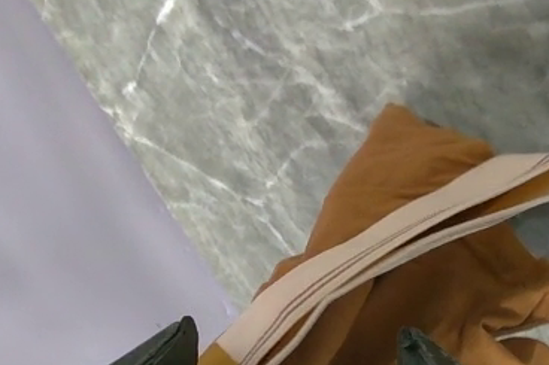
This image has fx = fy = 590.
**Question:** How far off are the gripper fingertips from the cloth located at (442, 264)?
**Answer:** 10.6 cm.

